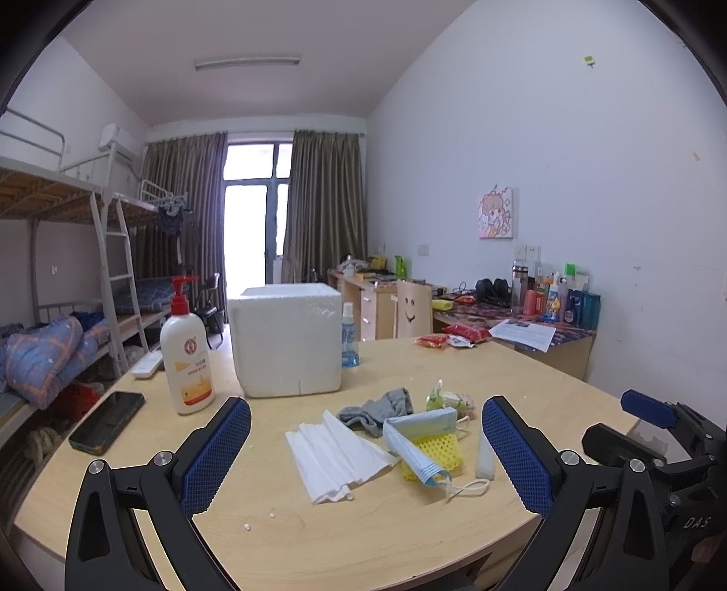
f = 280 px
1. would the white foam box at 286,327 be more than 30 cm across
No.
